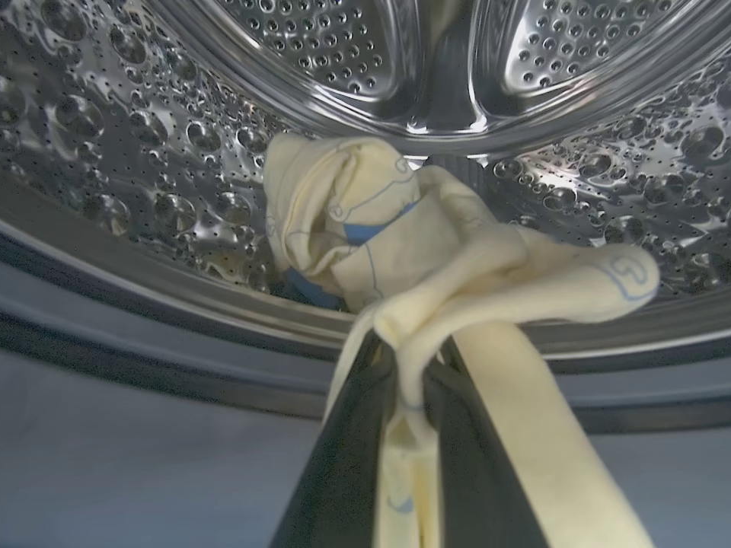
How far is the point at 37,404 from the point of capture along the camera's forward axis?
0.116 metres

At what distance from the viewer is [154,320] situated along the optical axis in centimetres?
15.3

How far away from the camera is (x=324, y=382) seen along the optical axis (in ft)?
0.532

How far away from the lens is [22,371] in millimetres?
118

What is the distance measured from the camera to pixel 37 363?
122 millimetres

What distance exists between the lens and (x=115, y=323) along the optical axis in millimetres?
143

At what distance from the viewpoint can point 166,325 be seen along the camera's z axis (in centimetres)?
15.4

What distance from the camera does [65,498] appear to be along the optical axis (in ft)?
0.356

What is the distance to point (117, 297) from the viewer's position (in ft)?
0.484
